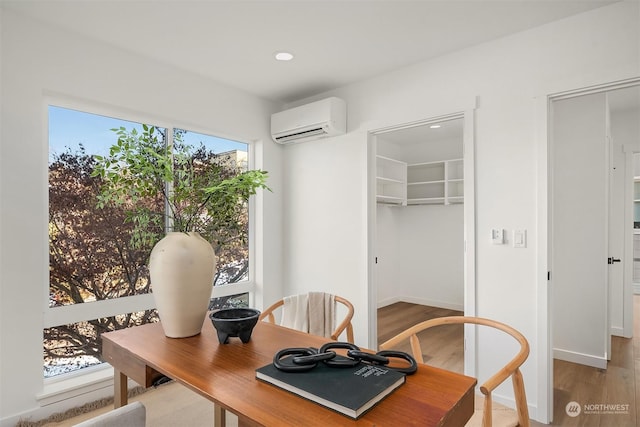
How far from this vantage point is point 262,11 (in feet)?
7.22

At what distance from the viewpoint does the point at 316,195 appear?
359 cm

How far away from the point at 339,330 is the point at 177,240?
941 mm

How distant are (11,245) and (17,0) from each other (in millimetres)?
1423

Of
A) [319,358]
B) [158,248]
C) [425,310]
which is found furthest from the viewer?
[425,310]

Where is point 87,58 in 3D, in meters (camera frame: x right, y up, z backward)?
(-1.61, 1.07, -2.53)

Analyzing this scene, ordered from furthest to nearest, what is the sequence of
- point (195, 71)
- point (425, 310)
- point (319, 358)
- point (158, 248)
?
point (425, 310) > point (195, 71) > point (158, 248) > point (319, 358)

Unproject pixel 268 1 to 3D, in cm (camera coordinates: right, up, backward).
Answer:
(-30, 122, -210)

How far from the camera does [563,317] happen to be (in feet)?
11.0

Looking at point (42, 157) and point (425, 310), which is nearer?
point (42, 157)

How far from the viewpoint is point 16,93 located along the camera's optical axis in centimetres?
224

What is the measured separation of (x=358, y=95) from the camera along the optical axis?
3.29m

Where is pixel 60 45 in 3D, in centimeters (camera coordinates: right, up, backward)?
(-171, 111, -241)

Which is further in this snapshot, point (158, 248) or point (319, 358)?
point (158, 248)

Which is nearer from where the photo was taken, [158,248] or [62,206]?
[158,248]

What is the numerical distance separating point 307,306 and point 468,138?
1643 millimetres

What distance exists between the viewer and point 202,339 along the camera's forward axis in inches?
57.0

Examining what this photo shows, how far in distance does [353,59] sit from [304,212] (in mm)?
1512

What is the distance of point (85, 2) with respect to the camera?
213 centimetres

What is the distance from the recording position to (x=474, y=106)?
103 inches

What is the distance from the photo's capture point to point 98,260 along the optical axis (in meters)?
2.68

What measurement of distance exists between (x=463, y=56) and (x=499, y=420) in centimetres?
237

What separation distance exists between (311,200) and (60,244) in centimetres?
206
